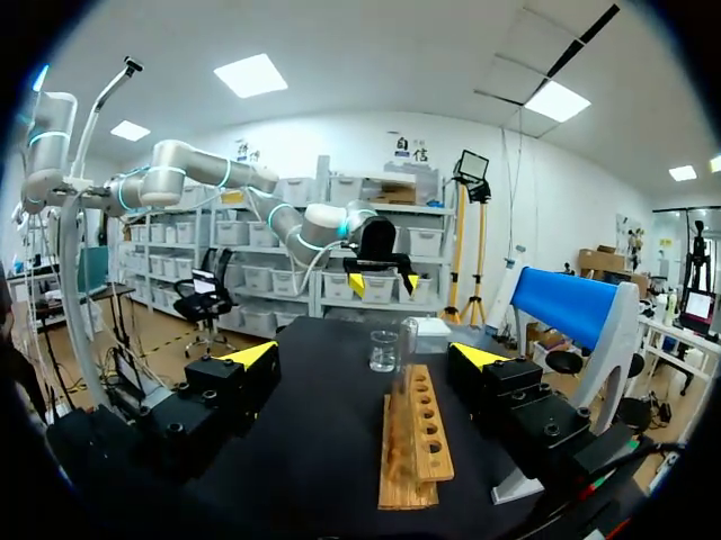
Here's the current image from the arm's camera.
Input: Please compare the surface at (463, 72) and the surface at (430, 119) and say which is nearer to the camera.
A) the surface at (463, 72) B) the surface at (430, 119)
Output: A
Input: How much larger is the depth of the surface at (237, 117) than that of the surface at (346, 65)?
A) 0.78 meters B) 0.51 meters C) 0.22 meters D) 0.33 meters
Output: A
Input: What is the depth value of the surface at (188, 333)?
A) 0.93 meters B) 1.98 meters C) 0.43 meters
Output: B
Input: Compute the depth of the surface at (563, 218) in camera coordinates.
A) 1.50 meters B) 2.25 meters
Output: B
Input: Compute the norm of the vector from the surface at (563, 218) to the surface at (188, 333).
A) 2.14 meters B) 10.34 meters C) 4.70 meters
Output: C
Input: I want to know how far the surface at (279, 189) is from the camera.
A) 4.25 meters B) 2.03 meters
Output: B
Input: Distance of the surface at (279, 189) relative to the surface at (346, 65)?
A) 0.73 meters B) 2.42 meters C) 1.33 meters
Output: C
